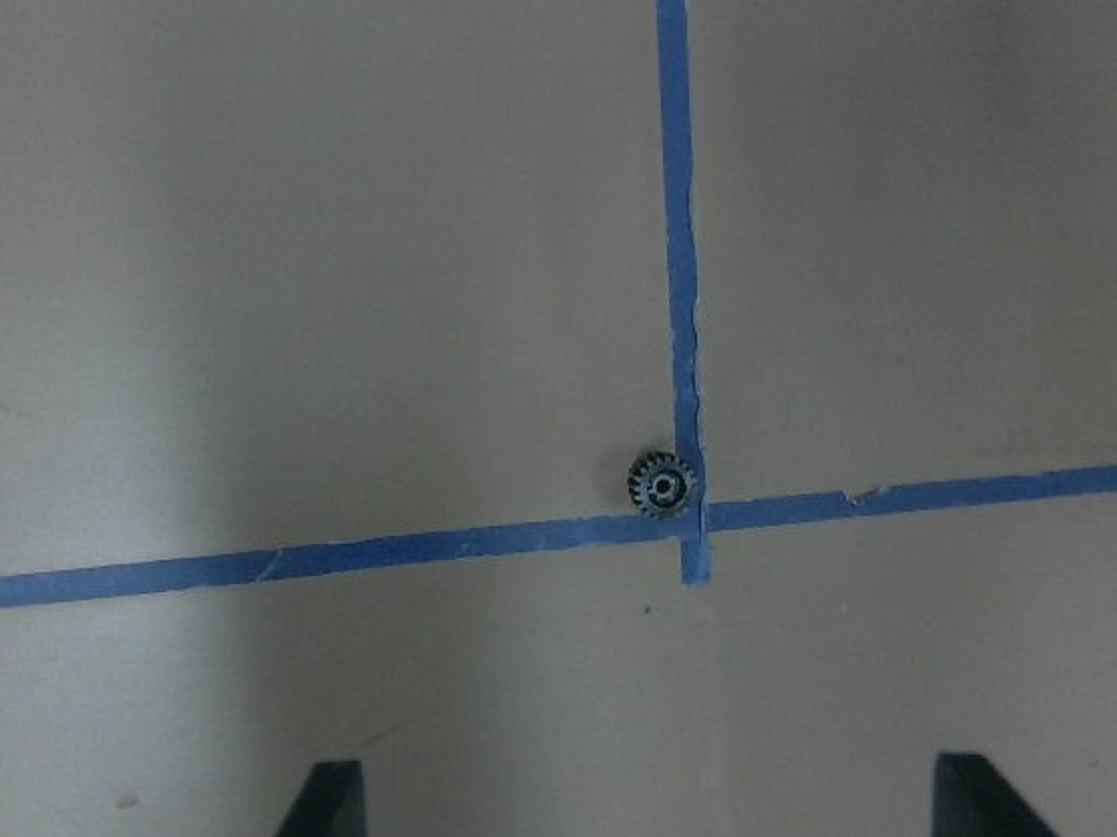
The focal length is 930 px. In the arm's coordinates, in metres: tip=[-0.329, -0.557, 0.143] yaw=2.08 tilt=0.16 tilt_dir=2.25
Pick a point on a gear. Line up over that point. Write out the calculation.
Gear: at (659, 480)
Going straight down, the gripper lands at: (539, 576)
Gap right in the picture ~ 0.040 m
Gap up in the picture ~ 0.031 m
Picture right, in the arm's axes = (cos(yaw), sin(yaw)) = (cos(2.08), sin(2.08)) = (-0.487, 0.873)
Picture up, in the arm's axes = (-sin(yaw), cos(yaw)) = (-0.873, -0.487)
Move = gap right * picture right + gap up * picture up = 0.040 * (-0.487, 0.873) + 0.031 * (-0.873, -0.487) = (-0.047, 0.020) m
Goal = tip + move = (-0.329, -0.557) + (-0.047, 0.020) = (-0.376, -0.537) m
Length of the move = sqrt((-0.047)**2 + 0.020**2) = 0.051 m
Lined up to begin with (within 0.02 m)? 0.051 >= 0.02, so no
